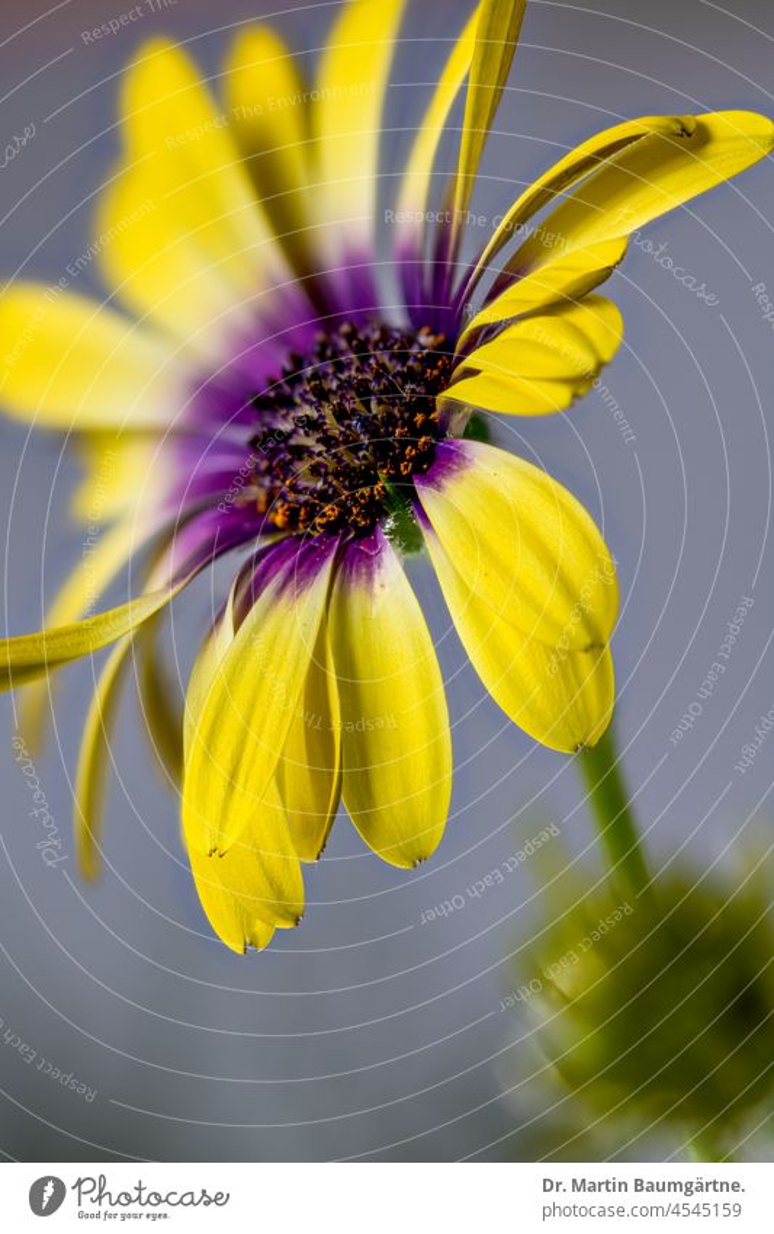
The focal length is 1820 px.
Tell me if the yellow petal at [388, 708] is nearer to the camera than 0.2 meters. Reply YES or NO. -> YES
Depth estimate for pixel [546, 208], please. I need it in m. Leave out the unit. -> 0.105
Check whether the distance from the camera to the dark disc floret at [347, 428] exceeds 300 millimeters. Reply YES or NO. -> NO
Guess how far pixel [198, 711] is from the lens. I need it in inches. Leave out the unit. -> 4.3
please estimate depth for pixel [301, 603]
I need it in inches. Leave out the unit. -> 4.2
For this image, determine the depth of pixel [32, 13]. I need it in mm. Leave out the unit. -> 116
